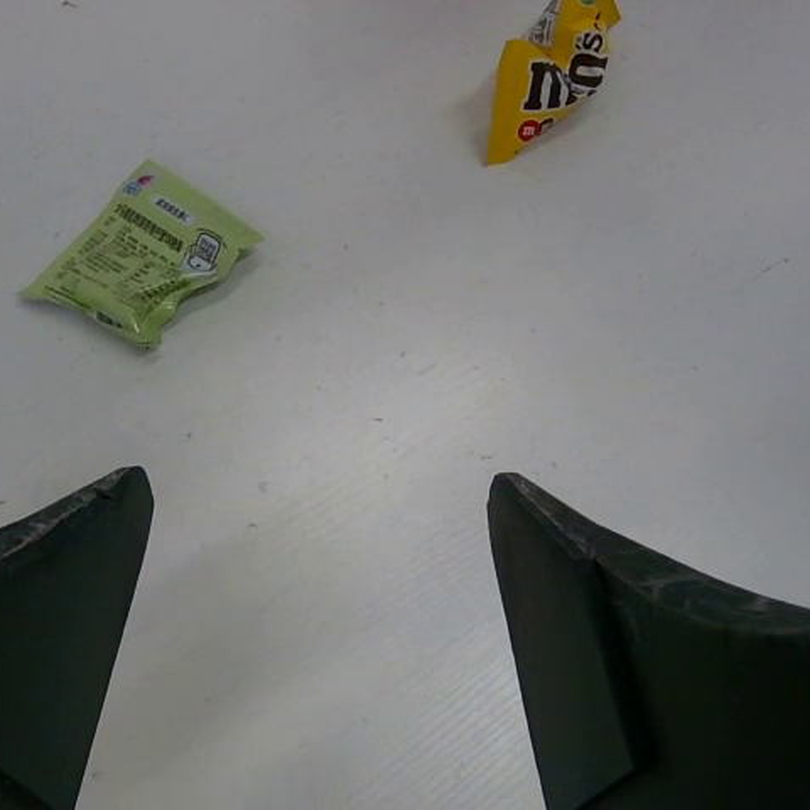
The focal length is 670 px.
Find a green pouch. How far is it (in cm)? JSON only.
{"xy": [142, 253], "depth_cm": 35.3}
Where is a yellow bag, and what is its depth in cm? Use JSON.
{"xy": [547, 85], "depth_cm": 35.3}
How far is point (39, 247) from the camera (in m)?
0.359
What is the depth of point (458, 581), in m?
0.312
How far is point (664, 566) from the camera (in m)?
0.091
